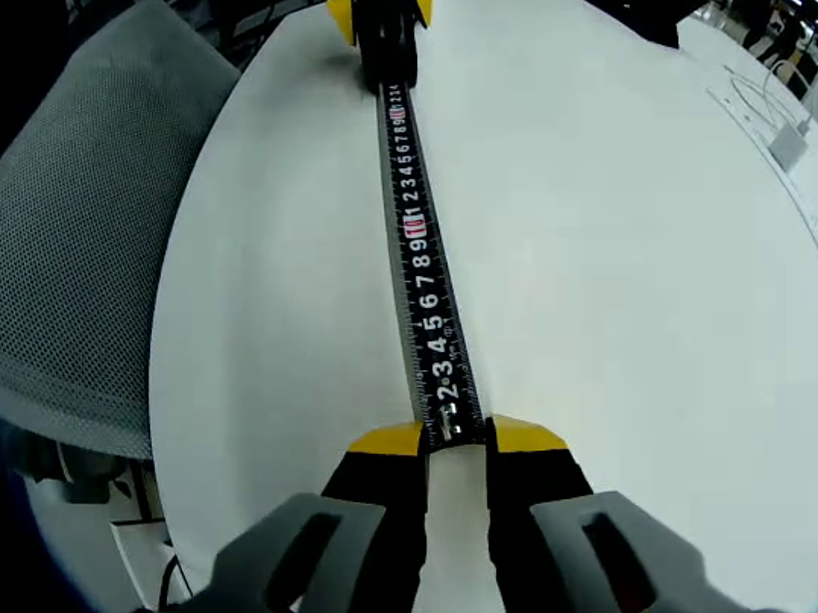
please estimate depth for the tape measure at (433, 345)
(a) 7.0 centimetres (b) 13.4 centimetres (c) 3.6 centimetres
(b) 13.4 centimetres
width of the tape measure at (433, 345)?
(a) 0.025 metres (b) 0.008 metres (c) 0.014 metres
(a) 0.025 metres
